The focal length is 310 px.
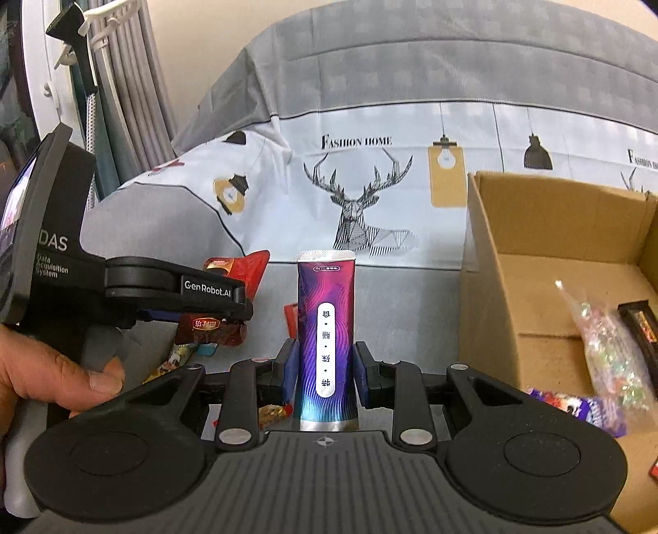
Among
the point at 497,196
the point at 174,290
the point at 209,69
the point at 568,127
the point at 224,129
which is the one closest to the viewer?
the point at 174,290

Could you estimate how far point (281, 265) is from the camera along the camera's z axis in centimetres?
43.5

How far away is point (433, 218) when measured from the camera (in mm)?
445

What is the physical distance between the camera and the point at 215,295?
165 mm

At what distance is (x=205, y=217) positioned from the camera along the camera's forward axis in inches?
14.72

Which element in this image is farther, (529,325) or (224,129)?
(224,129)

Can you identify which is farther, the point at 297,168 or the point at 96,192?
the point at 96,192

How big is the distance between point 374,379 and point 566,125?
58.4 cm

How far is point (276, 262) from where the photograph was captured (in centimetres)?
44.4

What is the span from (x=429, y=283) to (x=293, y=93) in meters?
0.444

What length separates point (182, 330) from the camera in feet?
0.799

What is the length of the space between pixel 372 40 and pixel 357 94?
0.120 meters

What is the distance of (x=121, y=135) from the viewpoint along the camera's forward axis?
0.596 metres

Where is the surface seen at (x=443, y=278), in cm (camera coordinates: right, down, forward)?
(14.5, 0.4, 36.5)

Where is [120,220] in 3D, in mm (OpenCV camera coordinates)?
(-235, -63, 291)

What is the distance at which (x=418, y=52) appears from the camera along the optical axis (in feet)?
1.402

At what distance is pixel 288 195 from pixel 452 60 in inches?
15.62

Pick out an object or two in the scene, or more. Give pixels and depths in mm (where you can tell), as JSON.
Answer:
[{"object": "purple wrapper", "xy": [583, 406]}, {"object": "dark bar", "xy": [641, 324]}, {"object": "open cardboard box", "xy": [485, 287], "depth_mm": 186}, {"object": "clear candy bag", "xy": [605, 349]}, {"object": "purple snack packet", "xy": [325, 328], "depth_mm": 121}]
